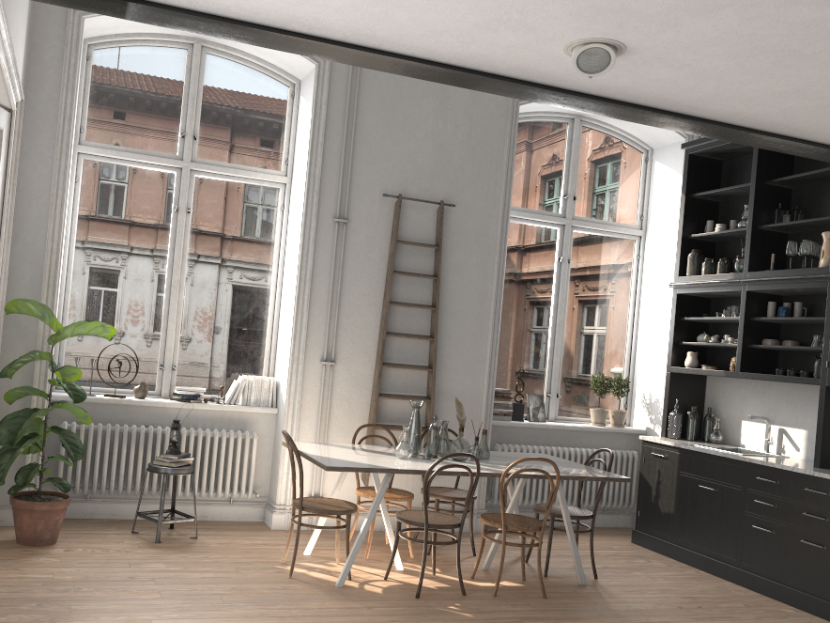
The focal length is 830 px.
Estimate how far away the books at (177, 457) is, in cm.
618.4
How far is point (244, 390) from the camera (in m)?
6.92
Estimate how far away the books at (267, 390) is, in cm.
698.9
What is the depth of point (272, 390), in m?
6.97
